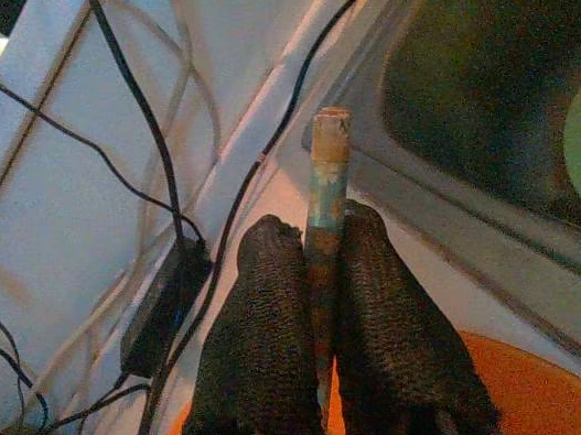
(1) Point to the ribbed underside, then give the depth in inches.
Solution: not in view
(2) Estimate the distance from the camera to the thin stick. Answer in inches. Leave out the unit.
Solution: 3.2
